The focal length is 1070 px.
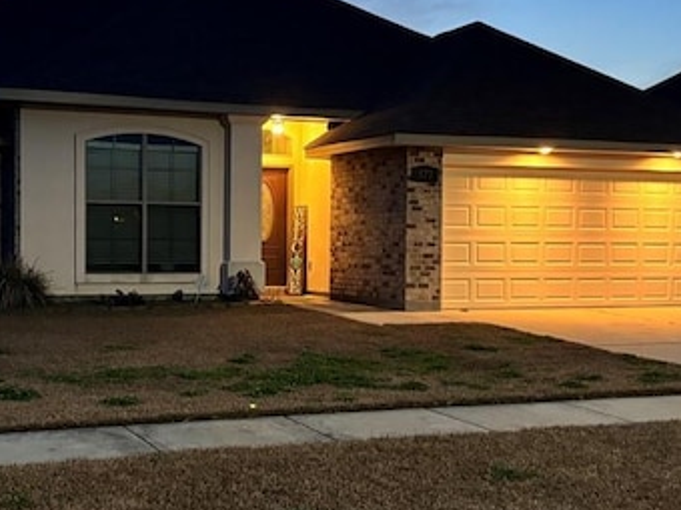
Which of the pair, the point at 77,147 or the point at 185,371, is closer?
the point at 185,371

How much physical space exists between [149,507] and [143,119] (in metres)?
12.8

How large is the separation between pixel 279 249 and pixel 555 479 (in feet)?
48.1

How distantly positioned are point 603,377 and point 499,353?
6.18 feet

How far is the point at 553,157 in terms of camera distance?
18.1 meters

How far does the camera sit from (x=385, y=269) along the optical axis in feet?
58.4

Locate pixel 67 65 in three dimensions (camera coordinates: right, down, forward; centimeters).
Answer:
(-468, -326, 1804)

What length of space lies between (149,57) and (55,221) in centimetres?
360

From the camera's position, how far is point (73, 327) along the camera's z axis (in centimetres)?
1430

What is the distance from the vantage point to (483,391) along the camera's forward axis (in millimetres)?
9859

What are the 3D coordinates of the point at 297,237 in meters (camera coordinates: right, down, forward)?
(-0.85, -0.35, 20.82)

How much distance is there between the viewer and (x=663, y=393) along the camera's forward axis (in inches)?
398

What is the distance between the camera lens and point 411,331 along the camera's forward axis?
14.6 meters

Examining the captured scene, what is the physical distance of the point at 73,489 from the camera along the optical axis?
5.94 meters

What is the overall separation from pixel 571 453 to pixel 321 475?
1902 mm

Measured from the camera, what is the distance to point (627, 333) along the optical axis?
49.8 feet

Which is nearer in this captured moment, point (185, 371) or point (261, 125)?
point (185, 371)

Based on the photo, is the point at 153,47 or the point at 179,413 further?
the point at 153,47

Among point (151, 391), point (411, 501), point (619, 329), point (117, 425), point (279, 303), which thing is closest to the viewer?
point (411, 501)

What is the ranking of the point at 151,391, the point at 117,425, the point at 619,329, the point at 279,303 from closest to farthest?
the point at 117,425
the point at 151,391
the point at 619,329
the point at 279,303

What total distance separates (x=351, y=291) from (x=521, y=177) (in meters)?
3.55

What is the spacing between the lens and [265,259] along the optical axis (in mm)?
20808

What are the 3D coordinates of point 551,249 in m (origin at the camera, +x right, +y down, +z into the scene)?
(3.58, -0.10, 18.42)
